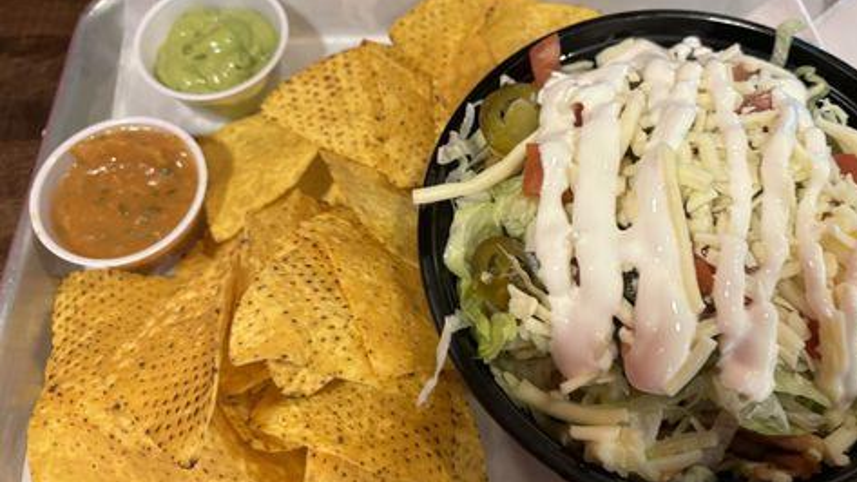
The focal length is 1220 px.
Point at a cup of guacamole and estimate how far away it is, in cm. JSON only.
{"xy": [211, 42], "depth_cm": 49.2}
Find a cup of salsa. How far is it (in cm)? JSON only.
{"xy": [120, 194], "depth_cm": 45.8}
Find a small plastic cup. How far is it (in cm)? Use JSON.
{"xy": [66, 163], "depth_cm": 46.1}
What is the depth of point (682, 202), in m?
0.369
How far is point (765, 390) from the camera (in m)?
0.354
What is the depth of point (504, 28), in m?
0.482
